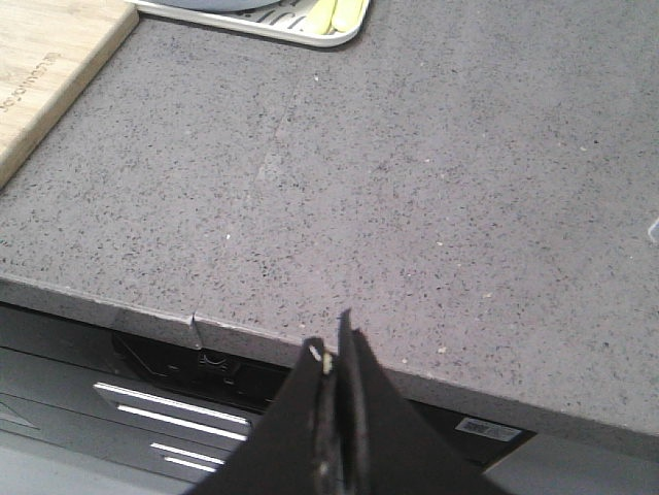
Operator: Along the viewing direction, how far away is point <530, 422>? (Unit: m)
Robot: I'd estimate 0.283 m.
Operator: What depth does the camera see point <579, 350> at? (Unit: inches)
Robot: About 11.3 in from the camera.
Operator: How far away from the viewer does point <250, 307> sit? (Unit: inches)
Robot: Approximately 11.5 in.
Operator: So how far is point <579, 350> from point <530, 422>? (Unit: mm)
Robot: That's roughly 49 mm.
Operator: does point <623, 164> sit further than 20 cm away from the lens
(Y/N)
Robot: Y
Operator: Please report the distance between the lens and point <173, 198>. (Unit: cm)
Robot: 34.0 cm from the camera.
